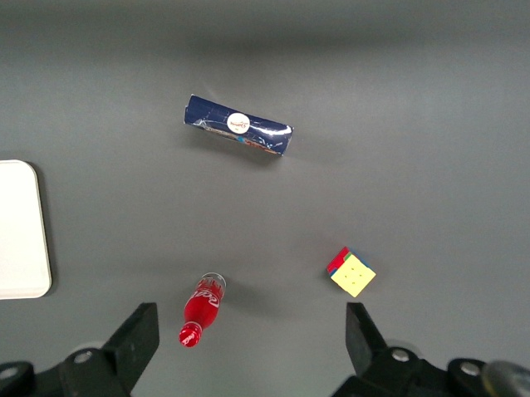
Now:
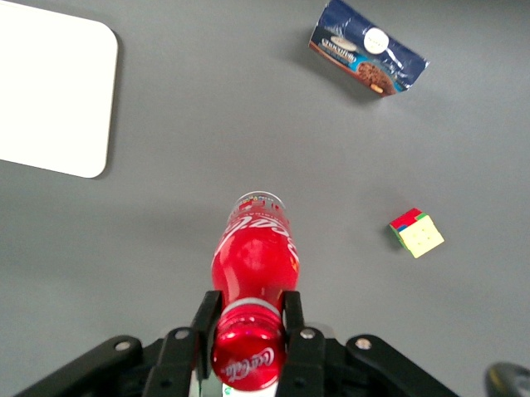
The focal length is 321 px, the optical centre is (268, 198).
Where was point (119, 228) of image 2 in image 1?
[79, 334]
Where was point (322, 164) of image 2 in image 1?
[246, 229]
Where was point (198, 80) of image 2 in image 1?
[114, 184]
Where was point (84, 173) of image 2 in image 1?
[34, 292]
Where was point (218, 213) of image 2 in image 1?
[165, 297]
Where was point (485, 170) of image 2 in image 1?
[400, 194]
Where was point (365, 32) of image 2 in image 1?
[226, 119]
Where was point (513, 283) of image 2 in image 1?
[466, 292]
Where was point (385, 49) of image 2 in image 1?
[249, 127]
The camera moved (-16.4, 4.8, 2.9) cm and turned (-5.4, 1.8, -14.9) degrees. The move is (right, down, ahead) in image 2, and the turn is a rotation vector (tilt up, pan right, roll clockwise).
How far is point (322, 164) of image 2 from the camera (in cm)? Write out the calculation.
In image 1: (246, 229)
Lens distortion: small
Corrected for the turn = (246, 229) rotated by (5.4, -1.8, 14.9) degrees = (233, 191)
Shift in x = 233 - 322 = -89 px
Pixels from centre = 233 - 268 = -35 px
Depth = (focal length * move right - pixels from centre * move ahead) / shift = (321 * (-16.4) - (-35) * 2.9) / (-89) = (-5264.4 - (-101.5)) / (-89) = -5162.9 / (-89) = 58.0 cm
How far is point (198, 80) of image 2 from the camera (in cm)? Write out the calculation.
In image 1: (114, 184)
Lens distortion: small
Corrected for the turn = (114, 184) rotated by (5.4, -1.8, 14.9) degrees = (112, 112)
Shift in x = 112 - 198 = -86 px
Pixels from centre = 112 - 268 = -156 px
Depth = (focal length * move right - pixels from centre * move ahead) / shift = (321 * (-16.4) - (-156) * 2.9) / (-86) = (-5264.4 - (-452.4)) / (-86) = -4812 / (-86) = 56.0 cm
